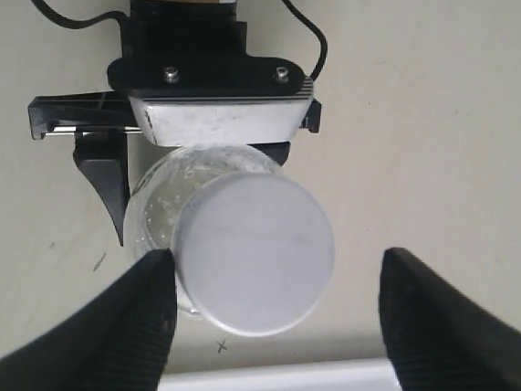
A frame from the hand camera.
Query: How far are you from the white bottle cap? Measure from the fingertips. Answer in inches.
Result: 0.7 inches
